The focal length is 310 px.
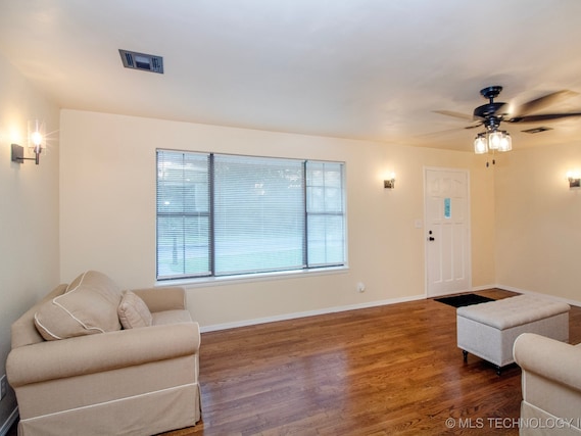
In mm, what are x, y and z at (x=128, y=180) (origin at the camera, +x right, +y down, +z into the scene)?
(-1774, -416, 3491)

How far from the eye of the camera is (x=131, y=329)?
7.01 ft

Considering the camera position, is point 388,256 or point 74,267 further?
point 388,256

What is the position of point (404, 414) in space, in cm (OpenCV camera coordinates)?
(82, 140, 218)

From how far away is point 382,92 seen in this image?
274cm

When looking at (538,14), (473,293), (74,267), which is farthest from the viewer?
(473,293)

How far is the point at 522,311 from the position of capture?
9.05 ft

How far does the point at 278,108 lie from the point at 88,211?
226 cm

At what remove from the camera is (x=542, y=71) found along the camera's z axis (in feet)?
7.52

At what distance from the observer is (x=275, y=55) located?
2.12 m

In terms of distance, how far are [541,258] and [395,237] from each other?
2470 mm

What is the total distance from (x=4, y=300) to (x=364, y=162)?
4.13 metres

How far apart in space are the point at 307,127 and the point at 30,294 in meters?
3.15

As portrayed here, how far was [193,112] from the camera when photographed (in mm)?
3344

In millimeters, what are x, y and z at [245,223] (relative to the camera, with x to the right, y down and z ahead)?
(-573, 65, 4051)

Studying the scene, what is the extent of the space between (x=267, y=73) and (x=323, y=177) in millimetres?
2263

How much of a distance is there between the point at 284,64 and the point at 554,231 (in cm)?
504

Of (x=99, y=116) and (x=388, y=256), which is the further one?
(x=388, y=256)

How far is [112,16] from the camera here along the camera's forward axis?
1.74 metres

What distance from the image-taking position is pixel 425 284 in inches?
199

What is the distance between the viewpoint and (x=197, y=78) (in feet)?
8.20

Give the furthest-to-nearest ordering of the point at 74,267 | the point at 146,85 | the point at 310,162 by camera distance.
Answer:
the point at 310,162
the point at 74,267
the point at 146,85

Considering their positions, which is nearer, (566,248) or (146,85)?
(146,85)
